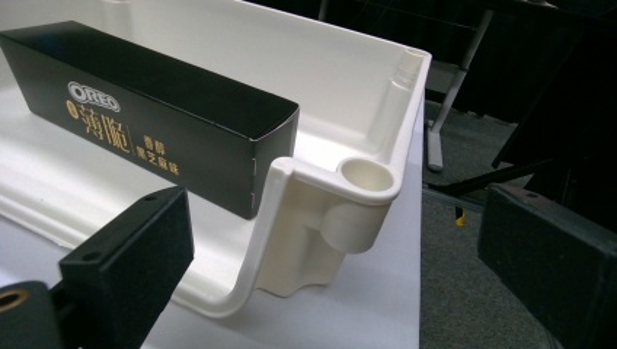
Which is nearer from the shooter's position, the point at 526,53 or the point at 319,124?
the point at 319,124

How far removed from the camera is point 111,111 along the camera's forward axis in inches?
7.05

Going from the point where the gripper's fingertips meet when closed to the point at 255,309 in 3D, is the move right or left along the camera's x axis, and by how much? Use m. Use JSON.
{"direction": "left", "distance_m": 0.032}

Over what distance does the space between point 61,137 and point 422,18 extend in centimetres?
205.9

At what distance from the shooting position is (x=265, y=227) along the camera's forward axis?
94 mm

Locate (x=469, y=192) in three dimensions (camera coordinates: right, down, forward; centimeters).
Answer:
(74.1, 8.5, 144.9)

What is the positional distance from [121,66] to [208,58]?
12.2cm

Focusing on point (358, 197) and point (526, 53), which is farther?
point (526, 53)

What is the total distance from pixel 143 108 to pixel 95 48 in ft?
0.218

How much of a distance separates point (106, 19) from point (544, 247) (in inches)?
14.18

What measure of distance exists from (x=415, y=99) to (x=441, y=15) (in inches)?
80.06

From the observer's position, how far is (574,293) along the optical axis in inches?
2.48

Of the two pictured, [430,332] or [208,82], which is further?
[430,332]

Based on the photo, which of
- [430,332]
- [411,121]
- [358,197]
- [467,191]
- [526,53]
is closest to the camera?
[358,197]

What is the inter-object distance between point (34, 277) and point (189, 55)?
0.225 meters

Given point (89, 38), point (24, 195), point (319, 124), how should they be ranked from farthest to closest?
point (319, 124) > point (89, 38) > point (24, 195)

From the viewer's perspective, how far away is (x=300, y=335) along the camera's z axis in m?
0.136

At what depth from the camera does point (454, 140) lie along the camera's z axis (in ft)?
6.485

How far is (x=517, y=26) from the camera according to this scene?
1963mm

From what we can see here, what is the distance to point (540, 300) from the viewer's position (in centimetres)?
7.1

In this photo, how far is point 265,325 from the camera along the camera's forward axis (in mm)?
137

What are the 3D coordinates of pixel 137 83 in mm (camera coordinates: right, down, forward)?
(-91, -48, 167)

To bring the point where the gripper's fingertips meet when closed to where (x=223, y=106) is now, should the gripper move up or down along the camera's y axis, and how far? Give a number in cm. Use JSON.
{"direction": "up", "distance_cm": 4.1}

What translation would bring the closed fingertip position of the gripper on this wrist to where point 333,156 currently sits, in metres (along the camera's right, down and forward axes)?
(0.012, -0.021, 0.138)

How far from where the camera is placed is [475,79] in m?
2.215

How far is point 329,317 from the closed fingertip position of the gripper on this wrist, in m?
0.067

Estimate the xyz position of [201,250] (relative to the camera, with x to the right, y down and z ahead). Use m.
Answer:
(-0.054, 0.039, 0.161)
